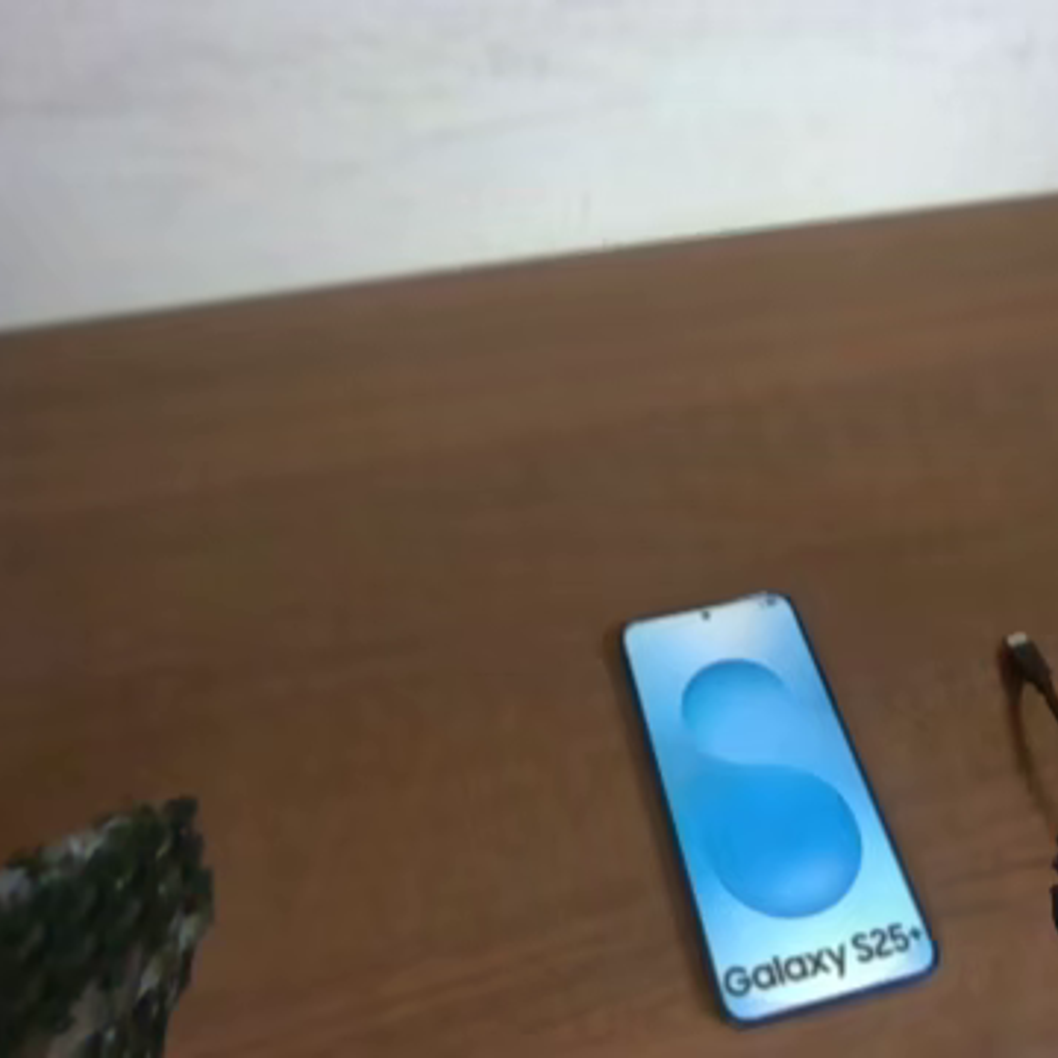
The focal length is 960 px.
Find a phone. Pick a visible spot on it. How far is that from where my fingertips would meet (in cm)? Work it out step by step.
Where the fingertips would meet: at (641, 868), depth ≈ 9.5 cm
Phone: at (815, 930), depth ≈ 31.9 cm
Forward = object depth − fingertip depth = 31.9 − 9.5 = 22.4 cm
Right of the fingertips ≈ 5.6 cm
Down from the fingertips ≈ 10.0 cm
Total distance = √(forward² + right² + down²) = √(22.4² + 5.6² + 10.0²) = 25.2 cm
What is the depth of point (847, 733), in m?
0.366
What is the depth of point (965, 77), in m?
0.564
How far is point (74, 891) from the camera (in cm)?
7.9
